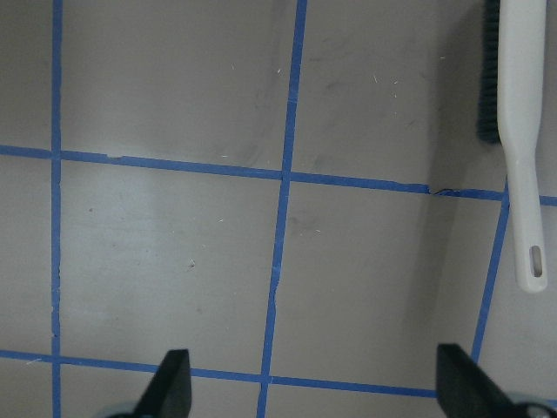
Up or down from the gripper's aim in the wrist cam: how far to the white brush handle near (520, 16), in centimetres? Tell me briefly.
Answer: Offset is 20.8 cm up.
Given the gripper's current pointing direction, how far ahead of the fingertips is the white brush handle near (520, 16), in centimetres? Tell me briefly.
Answer: Close to 20.9 cm.
In order to align with the white brush handle near (520, 16), should the arm translate left or right? Tell me briefly.
Answer: Right!
